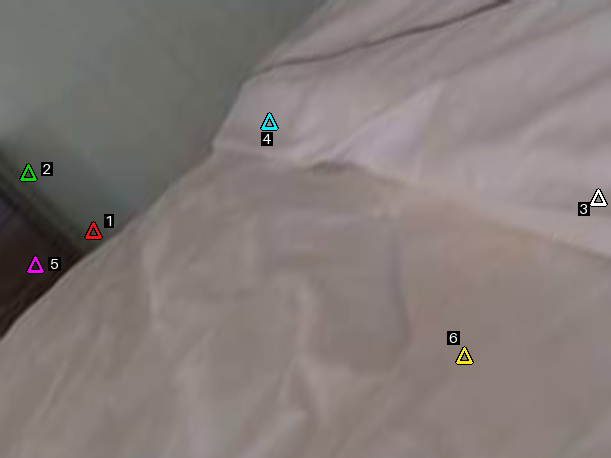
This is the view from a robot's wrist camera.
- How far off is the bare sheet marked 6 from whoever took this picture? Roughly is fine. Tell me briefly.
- Approximately 0.5 metres.
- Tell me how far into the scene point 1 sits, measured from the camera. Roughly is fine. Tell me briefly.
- I'd estimate 3.5 metres.
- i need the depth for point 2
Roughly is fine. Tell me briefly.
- I'd say 3.5 metres.
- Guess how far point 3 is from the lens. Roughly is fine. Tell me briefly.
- Point 3 sits about 0.4 metres away.
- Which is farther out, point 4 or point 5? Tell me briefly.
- Point 5 is farther.
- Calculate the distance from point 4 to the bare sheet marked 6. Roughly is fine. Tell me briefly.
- Somewhere around 0.8 metres.
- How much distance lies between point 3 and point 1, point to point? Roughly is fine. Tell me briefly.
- Best guess: 3.2 metres.
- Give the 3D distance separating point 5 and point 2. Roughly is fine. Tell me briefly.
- Around 0.5 metres.
